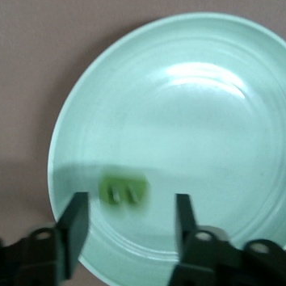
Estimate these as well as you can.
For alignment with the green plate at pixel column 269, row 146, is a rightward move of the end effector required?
Yes.
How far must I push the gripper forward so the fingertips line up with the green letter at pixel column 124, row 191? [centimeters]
That'd be 4.9 cm.
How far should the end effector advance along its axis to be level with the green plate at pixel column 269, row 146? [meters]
Looks like 0.075 m.
